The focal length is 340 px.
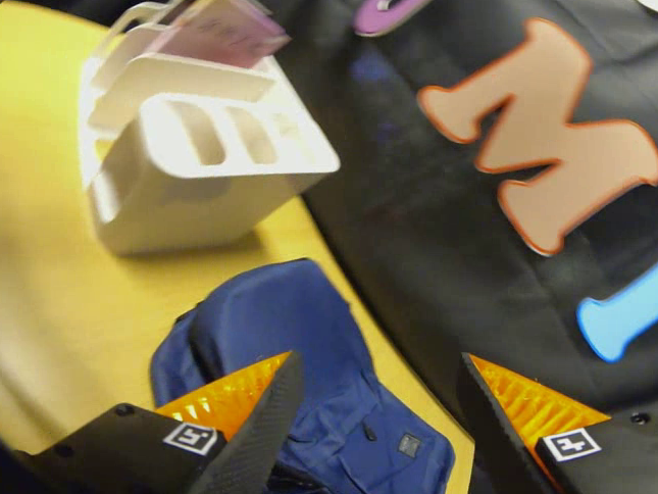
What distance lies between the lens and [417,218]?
57.5 cm

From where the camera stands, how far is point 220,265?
0.437m

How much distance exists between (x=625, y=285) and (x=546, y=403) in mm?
551

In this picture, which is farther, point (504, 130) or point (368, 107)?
point (368, 107)

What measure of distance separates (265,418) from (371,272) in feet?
1.877

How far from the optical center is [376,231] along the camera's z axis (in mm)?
627

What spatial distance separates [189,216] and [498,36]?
612mm

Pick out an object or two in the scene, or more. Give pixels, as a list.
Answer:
- schoolbag (312, 388)
- bookshelf (190, 153)
- yellow table (15, 276)

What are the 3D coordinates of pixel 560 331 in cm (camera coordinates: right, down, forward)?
(40.6, 18.6, 46.5)

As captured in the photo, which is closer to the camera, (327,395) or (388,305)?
(327,395)

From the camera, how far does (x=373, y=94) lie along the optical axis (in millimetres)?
581

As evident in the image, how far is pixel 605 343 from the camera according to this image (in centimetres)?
42.0

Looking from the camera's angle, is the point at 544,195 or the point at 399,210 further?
the point at 399,210

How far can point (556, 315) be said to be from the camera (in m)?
0.467

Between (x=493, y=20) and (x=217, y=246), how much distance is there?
667 mm

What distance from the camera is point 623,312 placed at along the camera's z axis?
0.399m

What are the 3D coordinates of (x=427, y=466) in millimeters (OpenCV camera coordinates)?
(119, 369, 359)

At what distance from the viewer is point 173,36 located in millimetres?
325
